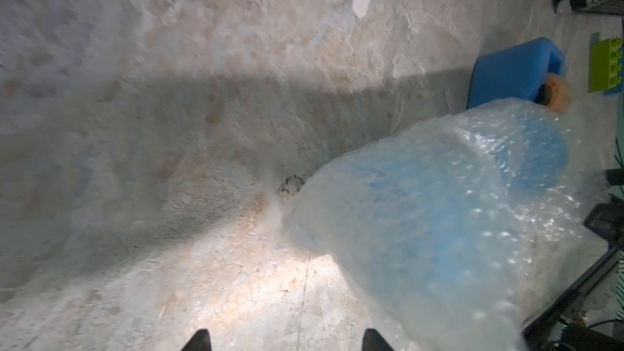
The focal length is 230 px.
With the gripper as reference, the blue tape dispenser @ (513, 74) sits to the right.
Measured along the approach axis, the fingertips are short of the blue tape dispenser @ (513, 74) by 171mm.
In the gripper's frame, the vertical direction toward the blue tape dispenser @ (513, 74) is up.
